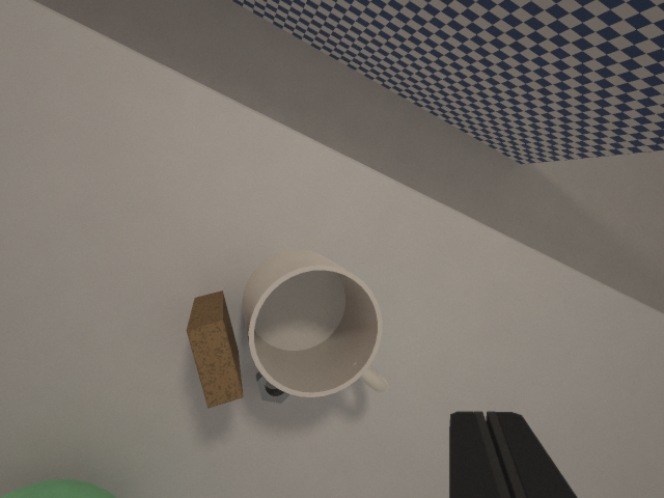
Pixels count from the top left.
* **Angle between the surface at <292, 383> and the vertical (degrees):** 0
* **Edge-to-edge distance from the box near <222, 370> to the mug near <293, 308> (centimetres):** 1.0
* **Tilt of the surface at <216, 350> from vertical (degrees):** 90
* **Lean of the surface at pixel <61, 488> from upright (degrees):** 9
